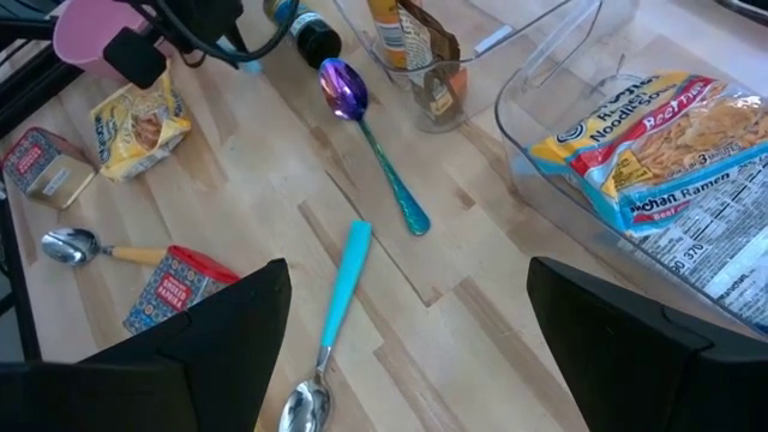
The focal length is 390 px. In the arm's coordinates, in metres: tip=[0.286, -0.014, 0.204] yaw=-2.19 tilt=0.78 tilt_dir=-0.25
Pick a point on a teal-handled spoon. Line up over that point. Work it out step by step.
Teal-handled spoon: pixel (345, 90)
Where the gripper would land: (490, 330)
Offset right in the image ≈ -0.114 m
Offset up in the image ≈ 0.224 m
Image right, in the arm's axes = (cos(yaw), sin(yaw)) = (cos(-2.19), sin(-2.19)) = (-0.580, -0.814)
Image up, in the arm's axes = (-sin(yaw), cos(yaw)) = (0.814, -0.580)
Move = offset right × image right + offset up × image up = -0.114 × (-0.580, -0.814) + 0.224 × (0.814, -0.580) = (0.248, -0.037) m
Target = tip + move = (0.286, -0.014) + (0.248, -0.037) = (0.534, -0.051) m
Distance to move = √(0.248² + (-0.037)²) = 0.251 m
Already lined up (within 0.02 m)? 0.251 ≥ 0.02, so no
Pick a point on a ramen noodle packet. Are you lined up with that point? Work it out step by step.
Ramen noodle packet: pixel (667, 142)
Where the gripper would land: (490, 330)
Offset right in the image ≈ 0.124 m
Offset up in the image ≈ 0.107 m
Image right, in the arm's axes = (cos(yaw), sin(yaw)) = (cos(-2.19), sin(-2.19)) = (-0.580, -0.814)
Image up, in the arm's axes = (-sin(yaw), cos(yaw)) = (0.814, -0.580)
Move = offset right × image right + offset up × image up = 0.124 × (-0.580, -0.814) + 0.107 × (0.814, -0.580) = (0.015, -0.163) m
Target = tip + move = (0.286, -0.014) + (0.015, -0.163) = (0.301, -0.177) m
Distance to move = √(0.015² + (-0.163)²) = 0.164 m
Lined up (within 0.02 m)? 0.164 ≥ 0.02, so no
